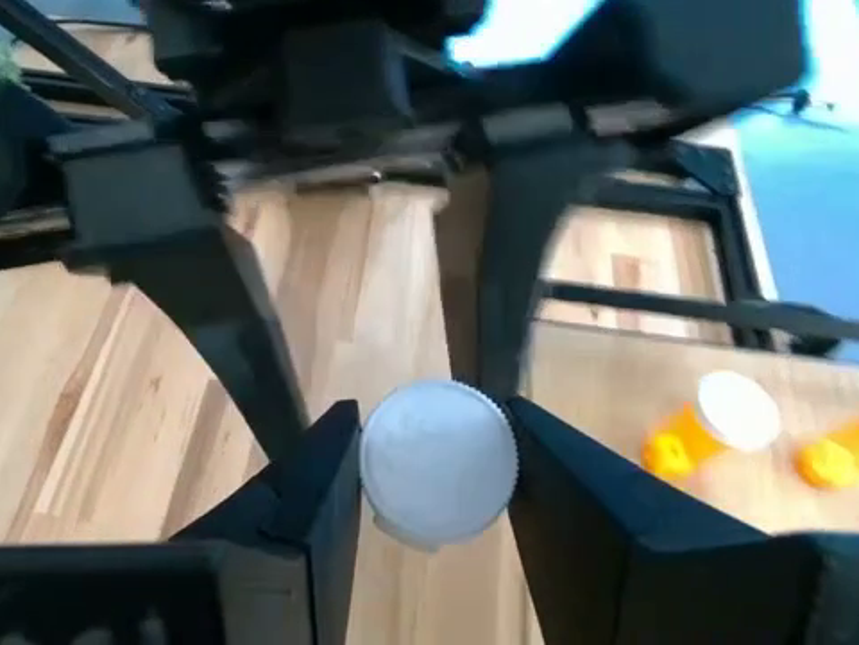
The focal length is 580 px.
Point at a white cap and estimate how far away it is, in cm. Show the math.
Pixel: (437, 441)
Edge pixels: (438, 382), (438, 547)
Apparent size = 547 - 382 = 165 px
Real size ≈ 2.6 cm
Depth = focal length × real size / apparent size = 580 × 2.6 / 165 = 9.1 cm
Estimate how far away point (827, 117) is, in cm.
188.5
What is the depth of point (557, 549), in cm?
7.6
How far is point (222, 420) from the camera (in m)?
0.415
